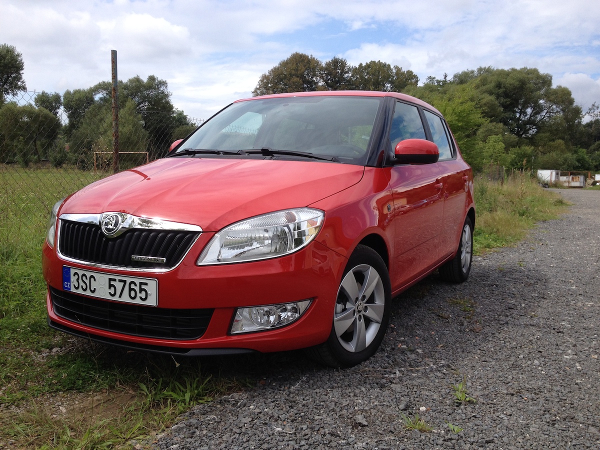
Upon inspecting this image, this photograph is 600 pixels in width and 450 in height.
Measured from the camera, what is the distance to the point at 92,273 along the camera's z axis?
8.57ft

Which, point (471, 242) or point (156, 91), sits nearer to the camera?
point (471, 242)

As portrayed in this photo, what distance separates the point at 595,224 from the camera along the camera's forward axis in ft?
37.3

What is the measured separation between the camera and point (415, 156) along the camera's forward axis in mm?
3412

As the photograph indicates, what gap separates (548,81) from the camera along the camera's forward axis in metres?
55.2

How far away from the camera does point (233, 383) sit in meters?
2.75

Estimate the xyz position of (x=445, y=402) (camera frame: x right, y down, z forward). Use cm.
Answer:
(73, 89, 265)

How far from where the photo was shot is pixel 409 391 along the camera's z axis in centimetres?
274

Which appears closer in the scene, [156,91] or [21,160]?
[21,160]

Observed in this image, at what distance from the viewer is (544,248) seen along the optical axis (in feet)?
25.6

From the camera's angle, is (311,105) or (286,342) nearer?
(286,342)

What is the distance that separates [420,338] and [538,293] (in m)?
2.06

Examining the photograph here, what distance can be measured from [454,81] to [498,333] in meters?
55.3

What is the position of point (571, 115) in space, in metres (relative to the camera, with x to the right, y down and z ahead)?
(28.84, -11.59, 55.84)

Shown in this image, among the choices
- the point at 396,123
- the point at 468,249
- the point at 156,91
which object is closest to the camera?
the point at 396,123

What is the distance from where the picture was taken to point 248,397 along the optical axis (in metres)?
2.62

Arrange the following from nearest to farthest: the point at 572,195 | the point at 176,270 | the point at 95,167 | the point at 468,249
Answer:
the point at 176,270 → the point at 468,249 → the point at 95,167 → the point at 572,195

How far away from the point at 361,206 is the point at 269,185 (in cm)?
55

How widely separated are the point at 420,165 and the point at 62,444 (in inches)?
116

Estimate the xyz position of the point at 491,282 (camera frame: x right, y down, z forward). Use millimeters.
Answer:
(2008, 601, 5523)

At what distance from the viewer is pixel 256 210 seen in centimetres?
255

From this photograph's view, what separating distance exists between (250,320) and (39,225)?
374 cm

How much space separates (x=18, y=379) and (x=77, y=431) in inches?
30.4
